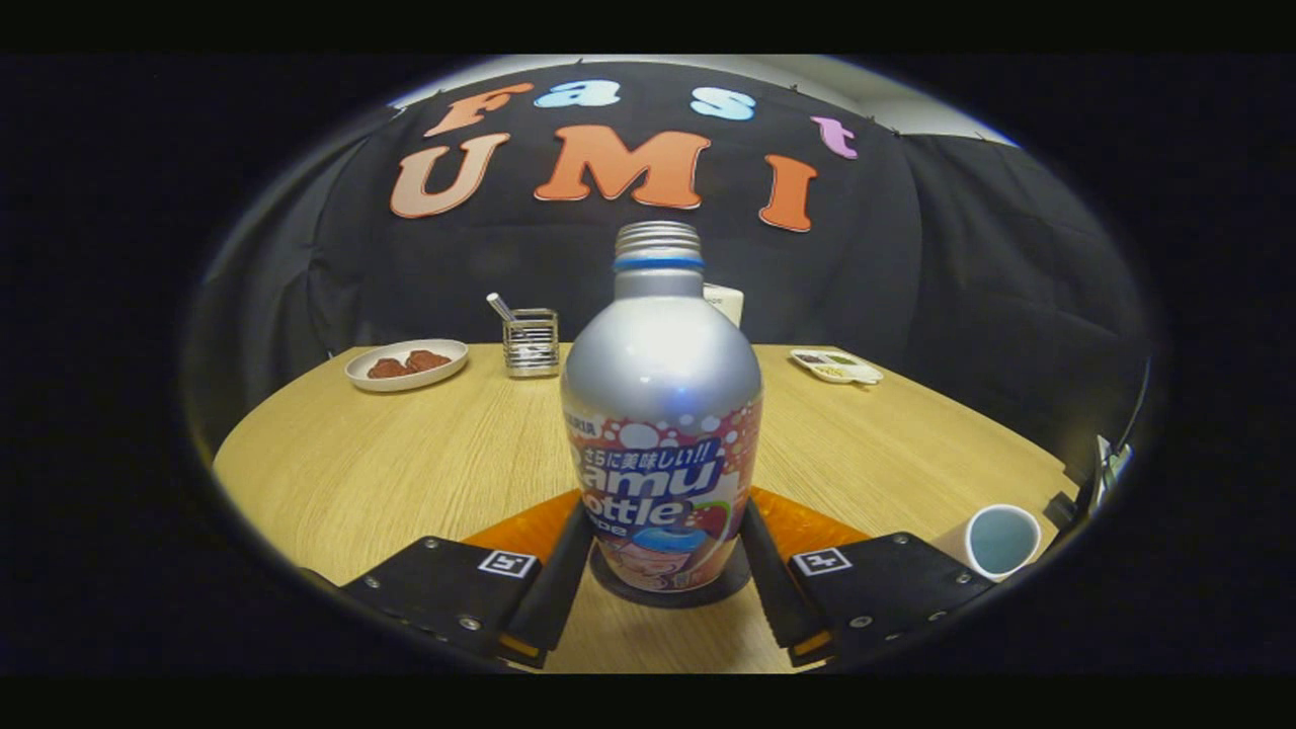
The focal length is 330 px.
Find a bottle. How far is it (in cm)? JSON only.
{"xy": [663, 388], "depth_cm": 8.2}
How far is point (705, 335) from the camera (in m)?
0.089
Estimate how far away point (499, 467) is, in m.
0.217
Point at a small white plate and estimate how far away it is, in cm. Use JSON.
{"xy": [448, 347], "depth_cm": 43.0}
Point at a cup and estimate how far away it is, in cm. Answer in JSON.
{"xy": [533, 330], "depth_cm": 38.8}
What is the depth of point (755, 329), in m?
0.677
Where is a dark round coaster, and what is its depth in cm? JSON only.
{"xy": [735, 575], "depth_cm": 13.4}
